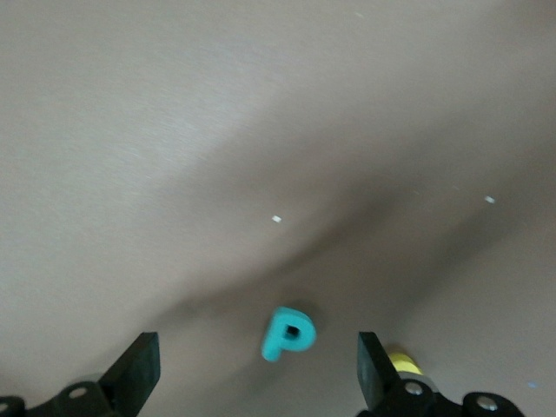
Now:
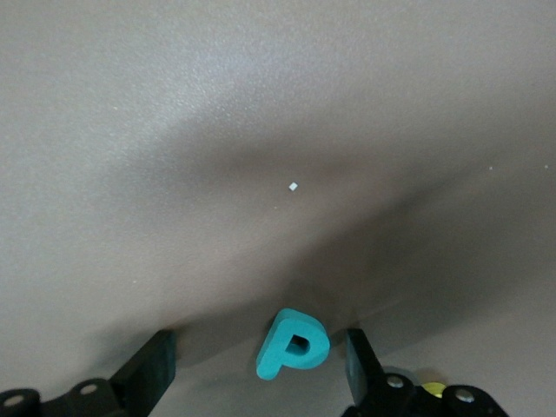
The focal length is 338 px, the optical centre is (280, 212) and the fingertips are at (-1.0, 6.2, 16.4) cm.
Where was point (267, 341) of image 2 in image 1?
[268, 330]
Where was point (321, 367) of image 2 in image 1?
[311, 349]
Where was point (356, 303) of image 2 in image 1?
[334, 300]
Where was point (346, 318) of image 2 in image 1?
[326, 311]
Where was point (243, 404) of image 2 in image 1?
[254, 379]
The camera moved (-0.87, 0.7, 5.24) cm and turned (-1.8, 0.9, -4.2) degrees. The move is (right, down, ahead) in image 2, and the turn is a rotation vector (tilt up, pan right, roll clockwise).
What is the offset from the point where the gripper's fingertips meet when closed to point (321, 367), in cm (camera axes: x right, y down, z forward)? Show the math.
Same point in image 1: (311, 349)
Lens distortion: small
Without the rotation = (311, 349) rotated by (1.8, -0.9, 4.2) degrees = (296, 338)
Parallax in y = 338 - 367 = -29 px
Pixels from centre = 338 - 212 = 126 px
Depth = (focal length · move down - pixels from centre · move ahead) / parallax = (338 · 0.7 - 126 · 5.24) / (-29) = (236.6 - 660.24) / (-29) = -423.64 / (-29) = 14.6 cm
Right of the camera = (x - centre x) · depth / focal length = (321 - 280) · 14.6 / 338 = 1.8 cm
Down from the camera = (y - centre y) · depth / focal length = (367 - 212) · 14.6 / 338 = 6.7 cm
From the fingertips = (right, down, depth) - fingertips = (1.8, 6.7, 14.6) - (-1.0, 6.2, 16.4) = (2.8, 0.5, -1.8) cm
Would the fingertips close on that exact spot? maybe
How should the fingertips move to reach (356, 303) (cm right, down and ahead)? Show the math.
Same point in image 1: (334, 300)
Lens distortion: small
Without the rotation = (334, 300) rotated by (1.8, -0.9, 4.2) degrees = (322, 292)
Parallax in x = 322 - 356 = -34 px
Pixels from centre = 322 - 280 = 42 px
Depth = (focal length · move right - pixels from centre · move ahead) / parallax = (338 · (-0.87) - 42 · 5.24) / (-34) = (-294.06 - 220.08) / (-34) = -514.14 / (-34) = 15.1 cm
Right of the camera = (x - centre x) · depth / focal length = (356 - 280) · 15.1 / 338 = 3.4 cm
Down from the camera = (y - centre y) · depth / focal length = (303 - 212) · 15.1 / 338 = 4.1 cm
From the fingertips = (right, down, depth) - fingertips = (3.4, 4.1, 15.1) - (-1.0, 6.2, 16.4) = (4.4, -2.1, -1.3) cm
Would the fingertips close on that exact spot? no
